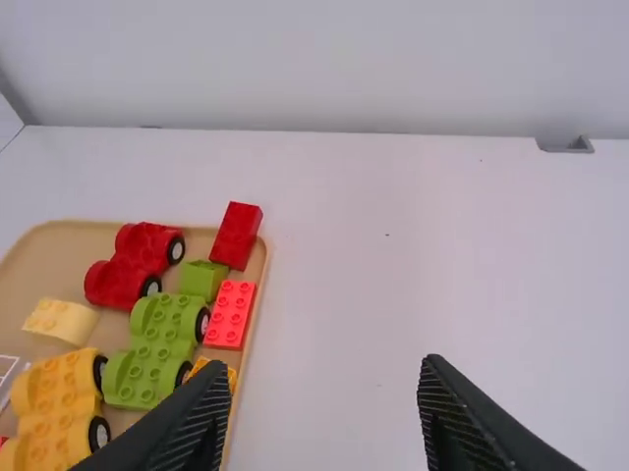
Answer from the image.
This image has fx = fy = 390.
(1) sideways offset the wooden tray at (34, 266) vs gripper
A: 29.1 cm to the right
B: 29.1 cm to the left
Solution: B
(2) whats the distance to the pale yellow block at (62, 320) from the gripper fingers
A: 17.9 cm
B: 31.9 cm
C: 56.8 cm
Solution: B
(3) So how far away from us is the red brick at (237, 236) in this picture?
A: 16.9 cm
B: 36.3 cm
Solution: B
